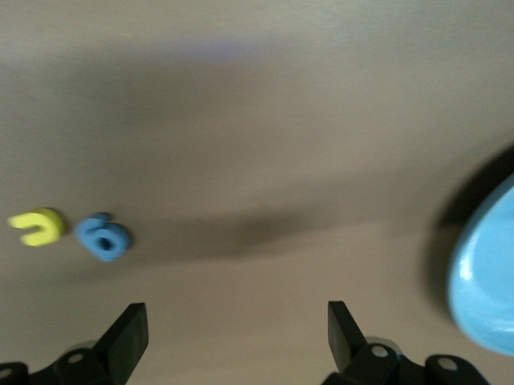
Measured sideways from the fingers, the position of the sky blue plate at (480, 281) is 18.1 centimeters right.
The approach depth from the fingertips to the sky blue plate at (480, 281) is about 6.9 centimeters.
